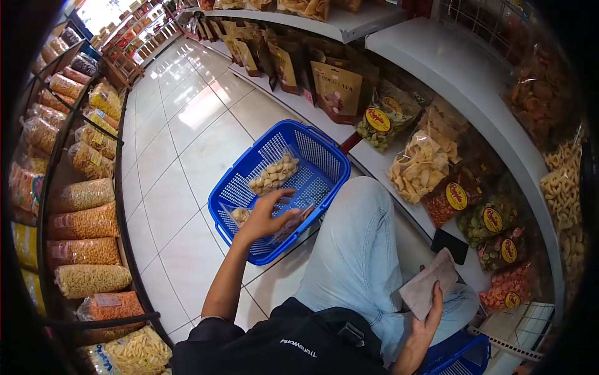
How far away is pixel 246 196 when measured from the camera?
2.232 feet

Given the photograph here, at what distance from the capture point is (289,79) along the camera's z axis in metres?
0.683

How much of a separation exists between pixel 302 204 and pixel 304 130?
0.283 metres

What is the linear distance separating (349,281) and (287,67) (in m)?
0.736

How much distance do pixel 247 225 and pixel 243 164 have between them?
0.244 m

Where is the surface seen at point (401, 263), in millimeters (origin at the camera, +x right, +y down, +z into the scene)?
(350, 270, 573)

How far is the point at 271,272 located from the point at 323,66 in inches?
29.04

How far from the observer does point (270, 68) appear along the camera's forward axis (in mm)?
719

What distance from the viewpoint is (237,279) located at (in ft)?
1.294

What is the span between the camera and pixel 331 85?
0.551 m

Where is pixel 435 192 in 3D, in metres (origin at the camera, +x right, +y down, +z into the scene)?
(0.404, 0.018, 0.479)

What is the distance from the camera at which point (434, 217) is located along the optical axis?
0.496 metres

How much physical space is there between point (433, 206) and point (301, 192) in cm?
47.3

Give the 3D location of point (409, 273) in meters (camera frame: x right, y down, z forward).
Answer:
(0.380, 0.308, 0.552)

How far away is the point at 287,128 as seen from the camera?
2.036ft

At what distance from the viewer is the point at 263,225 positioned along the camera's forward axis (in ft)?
1.406

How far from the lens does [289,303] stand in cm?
50.0
